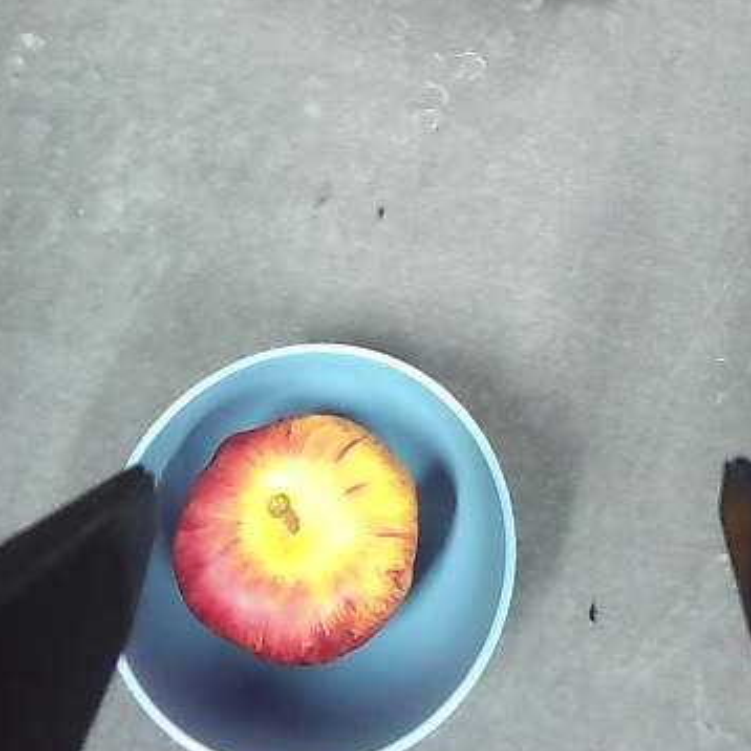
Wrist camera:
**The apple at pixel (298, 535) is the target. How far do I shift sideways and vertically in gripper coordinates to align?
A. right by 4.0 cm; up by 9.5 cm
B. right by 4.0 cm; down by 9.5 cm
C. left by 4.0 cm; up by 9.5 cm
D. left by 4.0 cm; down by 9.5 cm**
D

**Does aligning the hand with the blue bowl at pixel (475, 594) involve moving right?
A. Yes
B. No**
A

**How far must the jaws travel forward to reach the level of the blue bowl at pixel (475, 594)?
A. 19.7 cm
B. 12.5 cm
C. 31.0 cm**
B

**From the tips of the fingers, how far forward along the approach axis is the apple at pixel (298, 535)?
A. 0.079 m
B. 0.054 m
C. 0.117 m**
C

